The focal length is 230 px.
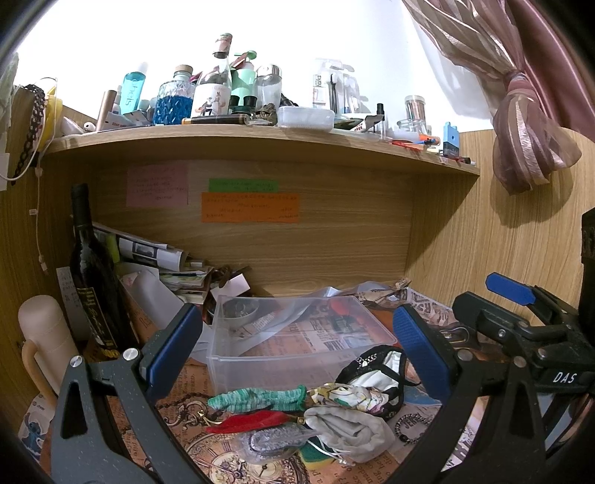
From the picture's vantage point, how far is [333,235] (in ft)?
1.72

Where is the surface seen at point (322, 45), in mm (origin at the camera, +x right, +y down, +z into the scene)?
(65, -502, 425)

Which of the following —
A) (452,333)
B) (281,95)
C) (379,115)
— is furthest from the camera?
(452,333)

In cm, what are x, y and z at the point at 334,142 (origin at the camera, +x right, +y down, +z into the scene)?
(4.4, -11.9, 25.7)

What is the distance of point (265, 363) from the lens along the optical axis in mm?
241

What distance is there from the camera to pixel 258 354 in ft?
1.11

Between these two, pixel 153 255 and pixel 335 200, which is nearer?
pixel 153 255

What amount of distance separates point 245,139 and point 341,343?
1.210 feet

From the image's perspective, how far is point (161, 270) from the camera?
0.32m

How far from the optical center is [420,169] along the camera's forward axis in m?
0.41

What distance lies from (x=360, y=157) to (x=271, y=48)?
375 millimetres

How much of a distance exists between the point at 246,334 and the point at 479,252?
1.592 feet

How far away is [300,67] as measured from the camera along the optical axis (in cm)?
42.9

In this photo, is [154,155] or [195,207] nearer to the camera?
[154,155]

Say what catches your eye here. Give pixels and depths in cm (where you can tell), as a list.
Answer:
- grey mesh pouch (272, 443)
- dark wine bottle (93, 268)
- grey-white drawstring pouch (350, 428): 16.8 cm
- black-and-white mask (376, 369): 24.6 cm
- crowded shelf (260, 138): 23.7 cm
- printed cloth (350, 395): 18.6 cm

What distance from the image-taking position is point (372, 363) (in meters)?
0.25

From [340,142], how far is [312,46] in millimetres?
405

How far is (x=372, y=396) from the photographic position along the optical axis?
0.20 meters
